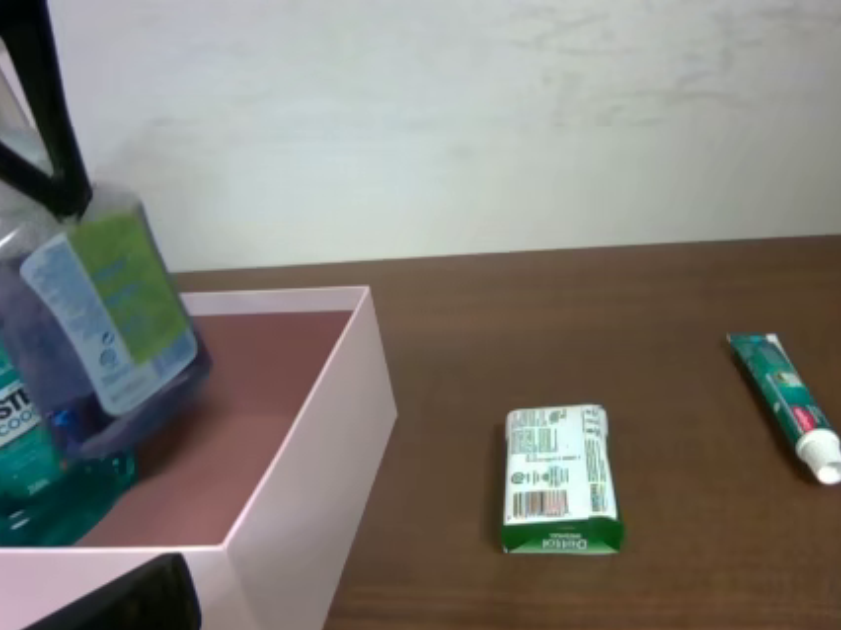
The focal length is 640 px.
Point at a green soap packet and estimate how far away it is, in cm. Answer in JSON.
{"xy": [559, 520], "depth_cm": 29.1}
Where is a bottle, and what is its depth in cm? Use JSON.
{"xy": [64, 283], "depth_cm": 25.7}
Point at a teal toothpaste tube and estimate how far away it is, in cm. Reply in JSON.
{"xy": [757, 346], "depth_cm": 42.0}
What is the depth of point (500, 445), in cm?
37.9
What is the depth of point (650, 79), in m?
0.533
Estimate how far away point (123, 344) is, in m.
0.283
